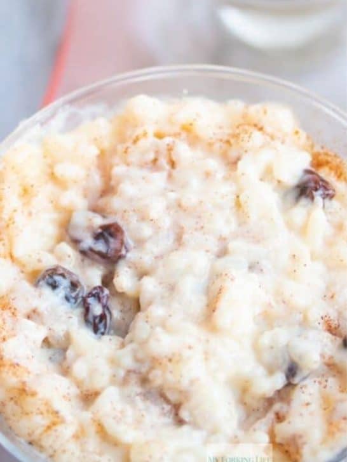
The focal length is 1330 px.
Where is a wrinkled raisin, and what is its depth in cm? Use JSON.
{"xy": [98, 237], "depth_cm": 28.7}
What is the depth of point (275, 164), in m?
0.298
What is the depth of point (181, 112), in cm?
31.0
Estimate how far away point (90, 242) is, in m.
0.288
